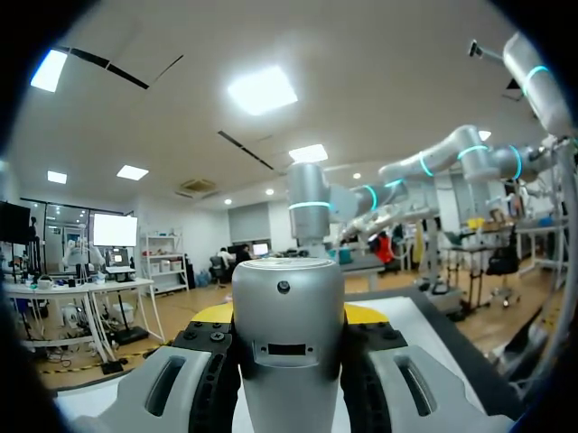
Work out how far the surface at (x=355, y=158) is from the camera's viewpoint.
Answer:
362.4 centimetres.
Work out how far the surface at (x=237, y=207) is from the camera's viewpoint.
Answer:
590.3 centimetres.
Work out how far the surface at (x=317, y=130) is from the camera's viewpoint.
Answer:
260.9 centimetres.
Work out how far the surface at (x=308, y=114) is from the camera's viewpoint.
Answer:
221.9 centimetres.
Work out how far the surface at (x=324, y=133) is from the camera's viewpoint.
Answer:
273.0 centimetres.
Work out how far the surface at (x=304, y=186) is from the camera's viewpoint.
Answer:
44.1 centimetres.
